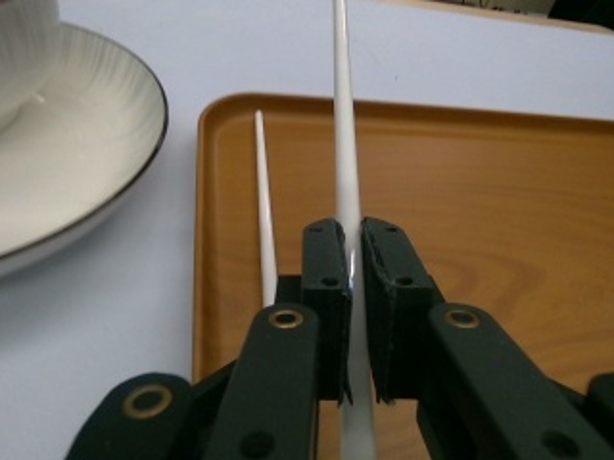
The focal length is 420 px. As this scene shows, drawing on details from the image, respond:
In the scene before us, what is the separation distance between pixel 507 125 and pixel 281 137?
0.532ft

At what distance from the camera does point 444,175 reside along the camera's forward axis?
236 millimetres

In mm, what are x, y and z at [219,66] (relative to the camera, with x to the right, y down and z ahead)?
(-58, -110, 278)

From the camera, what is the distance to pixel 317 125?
0.25 m

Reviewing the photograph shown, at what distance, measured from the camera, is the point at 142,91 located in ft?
0.67

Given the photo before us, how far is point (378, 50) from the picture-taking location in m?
0.34

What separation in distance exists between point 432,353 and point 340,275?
22mm

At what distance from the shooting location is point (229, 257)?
0.560ft

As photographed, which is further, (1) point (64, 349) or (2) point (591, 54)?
(2) point (591, 54)

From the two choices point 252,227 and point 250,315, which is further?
point 252,227

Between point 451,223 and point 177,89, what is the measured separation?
0.18 metres

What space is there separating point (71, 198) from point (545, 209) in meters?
0.24

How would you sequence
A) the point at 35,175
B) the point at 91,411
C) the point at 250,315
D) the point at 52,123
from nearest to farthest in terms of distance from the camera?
the point at 91,411 < the point at 250,315 < the point at 35,175 < the point at 52,123

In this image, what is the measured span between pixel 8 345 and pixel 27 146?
0.316 feet

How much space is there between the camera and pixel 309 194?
205 mm

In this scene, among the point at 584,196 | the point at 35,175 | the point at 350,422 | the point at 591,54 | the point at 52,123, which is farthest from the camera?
the point at 591,54

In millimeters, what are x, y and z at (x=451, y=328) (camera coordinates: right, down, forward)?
(24, 16, 68)

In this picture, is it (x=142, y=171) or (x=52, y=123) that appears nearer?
(x=142, y=171)

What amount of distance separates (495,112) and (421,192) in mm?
106

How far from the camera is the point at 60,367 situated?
0.13 metres

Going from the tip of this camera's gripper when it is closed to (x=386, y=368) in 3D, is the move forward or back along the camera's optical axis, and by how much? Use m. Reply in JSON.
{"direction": "back", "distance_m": 0.035}

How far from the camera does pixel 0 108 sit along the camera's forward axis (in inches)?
6.33

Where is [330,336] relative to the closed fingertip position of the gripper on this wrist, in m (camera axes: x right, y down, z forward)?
(-0.005, 0.012, -0.036)

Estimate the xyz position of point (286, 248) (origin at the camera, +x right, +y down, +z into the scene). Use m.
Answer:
(-0.009, 0.008, 0.179)

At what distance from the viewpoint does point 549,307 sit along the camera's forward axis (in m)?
0.18

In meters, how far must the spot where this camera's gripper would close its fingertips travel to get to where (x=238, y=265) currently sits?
0.07

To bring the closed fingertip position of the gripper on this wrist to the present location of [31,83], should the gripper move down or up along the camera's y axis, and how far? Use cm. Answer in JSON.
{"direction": "up", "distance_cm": 6.7}
